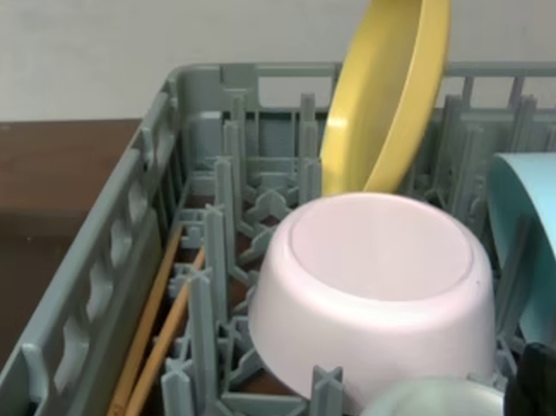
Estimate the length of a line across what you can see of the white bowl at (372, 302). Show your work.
True size ≈ 10.3 cm
Edges: (252, 303), (491, 303)
Apparent size = 491 − 252 = 239 px
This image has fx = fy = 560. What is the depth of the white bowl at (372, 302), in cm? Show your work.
Depth = focal length × true size ÷ apparent size = 560 × 10.3 ÷ 239 = 24.1 cm
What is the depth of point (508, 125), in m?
0.443
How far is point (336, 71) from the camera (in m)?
0.444
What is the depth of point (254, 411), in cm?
27.4
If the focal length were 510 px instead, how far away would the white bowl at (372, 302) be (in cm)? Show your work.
Depth = focal length × true size ÷ apparent size = 510 × 10.3 ÷ 239 = 22.0 cm
